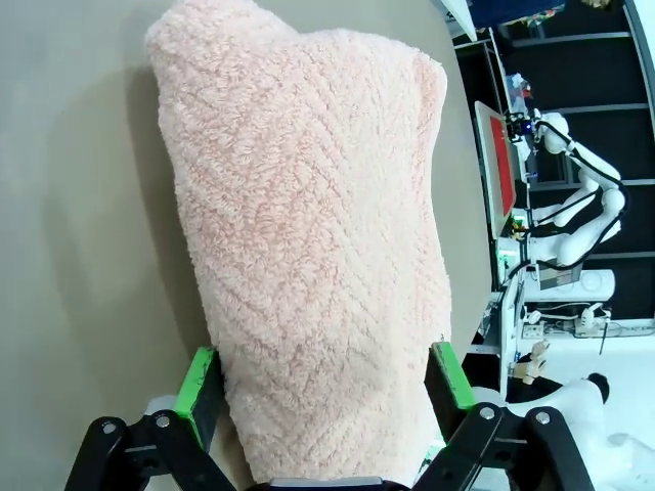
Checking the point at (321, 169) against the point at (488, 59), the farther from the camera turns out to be the point at (488, 59).
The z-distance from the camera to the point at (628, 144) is 2.70 m.
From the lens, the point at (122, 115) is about 0.12 m away.
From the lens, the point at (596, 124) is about 2.92 m away.
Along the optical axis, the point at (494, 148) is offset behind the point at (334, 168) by 1.46 m.
